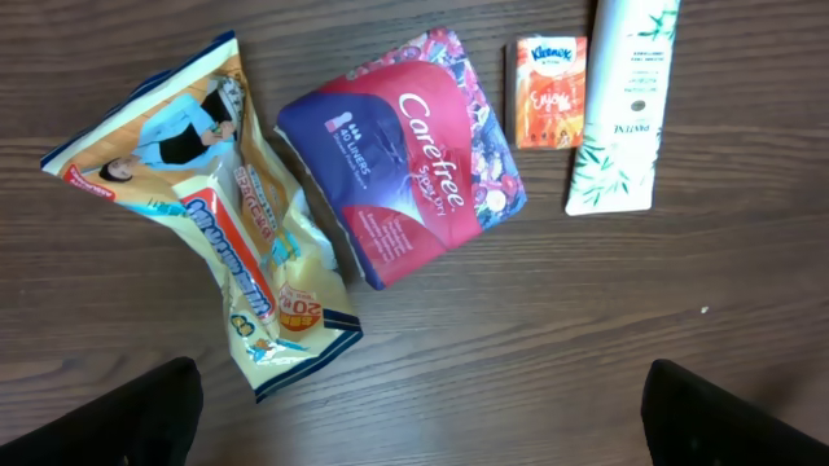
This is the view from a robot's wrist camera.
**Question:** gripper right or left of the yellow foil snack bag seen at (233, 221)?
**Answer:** Right

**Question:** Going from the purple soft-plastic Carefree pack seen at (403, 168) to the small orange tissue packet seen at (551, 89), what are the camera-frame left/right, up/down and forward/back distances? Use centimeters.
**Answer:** Right by 10.2 cm; up by 6.1 cm; forward by 3.7 cm

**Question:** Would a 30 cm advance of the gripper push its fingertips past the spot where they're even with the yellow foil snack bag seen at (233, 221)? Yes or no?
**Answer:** Yes

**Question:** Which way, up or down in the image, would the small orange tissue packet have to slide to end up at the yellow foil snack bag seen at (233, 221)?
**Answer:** Down

